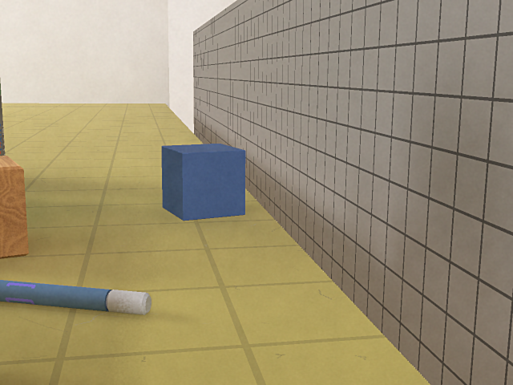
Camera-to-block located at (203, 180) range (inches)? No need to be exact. 14
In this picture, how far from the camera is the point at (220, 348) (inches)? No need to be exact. 8
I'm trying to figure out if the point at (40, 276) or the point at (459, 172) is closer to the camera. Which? point at (40, 276)
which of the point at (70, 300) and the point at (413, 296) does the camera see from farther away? point at (413, 296)
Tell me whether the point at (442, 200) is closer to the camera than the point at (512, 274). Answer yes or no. No.
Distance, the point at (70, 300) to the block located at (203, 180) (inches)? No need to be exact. 6
